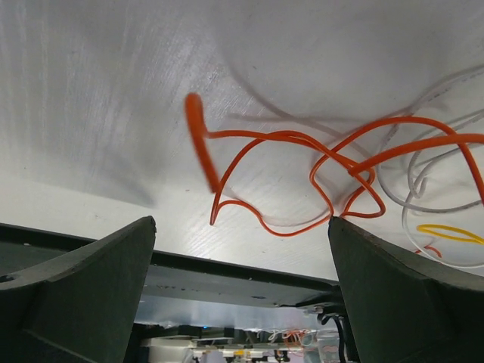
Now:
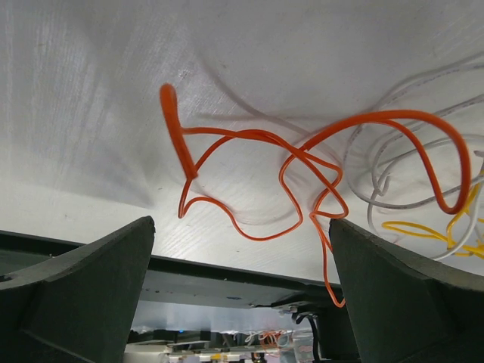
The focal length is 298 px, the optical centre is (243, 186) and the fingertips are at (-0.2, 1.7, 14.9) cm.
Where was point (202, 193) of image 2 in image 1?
[229, 195]
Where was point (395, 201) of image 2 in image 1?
[431, 204]
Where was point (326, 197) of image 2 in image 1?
[357, 198]
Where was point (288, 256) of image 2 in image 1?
[315, 257]
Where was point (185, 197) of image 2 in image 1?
[217, 205]
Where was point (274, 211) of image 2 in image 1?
[303, 212]
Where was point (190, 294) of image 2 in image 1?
[215, 292]
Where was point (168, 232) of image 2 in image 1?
[194, 233]
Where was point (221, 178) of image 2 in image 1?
[249, 180]
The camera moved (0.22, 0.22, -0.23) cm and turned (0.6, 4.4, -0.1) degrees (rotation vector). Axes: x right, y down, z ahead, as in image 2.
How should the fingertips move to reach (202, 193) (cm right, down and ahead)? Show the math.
Match in image 1: (229, 195)
Lens distortion: small
Without the rotation = (229, 195) rotated by (-0.6, -4.4, 0.1) degrees = (206, 198)
Shift in y = 198 - 193 = 5 px, too small to triangulate
Depth by eye: about 14.2 cm
Right of the camera = (x - centre x) * depth / focal length = (202 - 243) * 14.2 / 298 = -2.0 cm
Down from the camera = (y - centre y) * depth / focal length = (193 - 186) * 14.2 / 298 = 0.3 cm
From the fingertips = (right, down, depth) - fingertips = (-2.0, 0.3, 14.2) - (-0.2, 1.7, 14.9) = (-1.8, -1.4, -0.7) cm
Would the fingertips close on that exact spot? maybe
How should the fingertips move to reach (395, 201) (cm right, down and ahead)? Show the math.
Match in image 1: (431, 204)
Lens distortion: small
Without the rotation = (431, 204) rotated by (-0.6, -4.4, 0.1) degrees = (401, 207)
Shift in x = 401 - 395 = 6 px, too small to triangulate
Depth by eye: about 15.0 cm
Right of the camera = (x - centre x) * depth / focal length = (395 - 243) * 15.0 / 298 = 7.7 cm
Down from the camera = (y - centre y) * depth / focal length = (201 - 186) * 15.0 / 298 = 0.8 cm
From the fingertips = (right, down, depth) - fingertips = (7.7, 0.8, 15.0) - (-0.2, 1.7, 14.9) = (7.9, -0.9, 0.1) cm
Would the fingertips close on that exact spot? no
